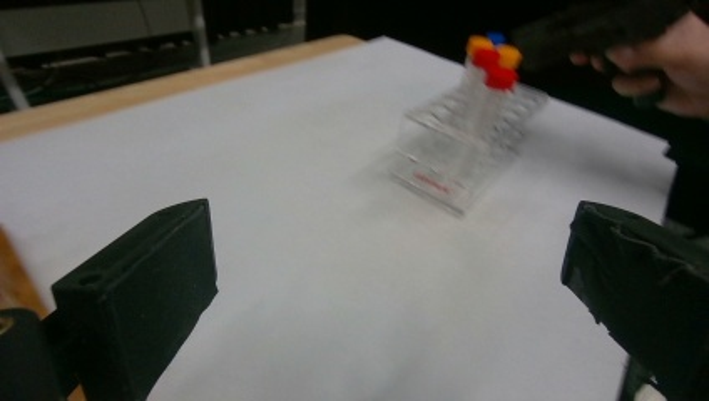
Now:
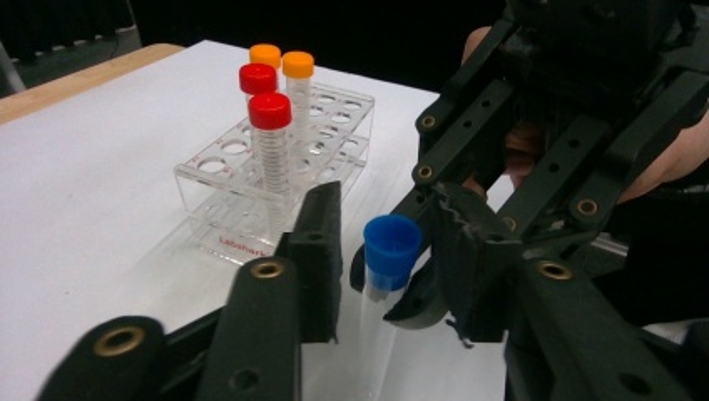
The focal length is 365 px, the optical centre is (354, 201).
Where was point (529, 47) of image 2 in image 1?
out of view
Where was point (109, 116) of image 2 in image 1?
[320, 80]
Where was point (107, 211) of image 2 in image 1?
[327, 142]
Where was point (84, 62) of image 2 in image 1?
[250, 47]
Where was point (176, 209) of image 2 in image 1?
[373, 151]
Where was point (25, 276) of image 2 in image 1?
[281, 168]
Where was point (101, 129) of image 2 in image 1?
[315, 88]
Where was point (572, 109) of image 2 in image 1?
out of view
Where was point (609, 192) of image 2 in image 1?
moved
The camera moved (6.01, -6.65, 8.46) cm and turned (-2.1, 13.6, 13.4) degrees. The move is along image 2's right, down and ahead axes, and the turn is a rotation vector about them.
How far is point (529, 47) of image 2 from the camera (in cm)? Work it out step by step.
Match in image 1: out of view, so can't triangulate
Estimated depth ≈ 13.2 cm
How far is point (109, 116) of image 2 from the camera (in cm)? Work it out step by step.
Match in image 1: (320, 80)
Lens distortion: small
Corrected for the turn = (320, 80) rotated by (2.1, -13.6, -13.4) degrees = (197, 80)
Parallax in x = 197 − 109 = 88 px
Pixels from centre = 197 − 354 = -157 px
Depth = (focal length × move right − pixels from centre × move ahead) / parallax = (365 × 6.01 − (-157) × 8.46) / 88 = (2193.65 − (-1328.22)) / 88 = 3521.87 / 88 = 40.0 cm
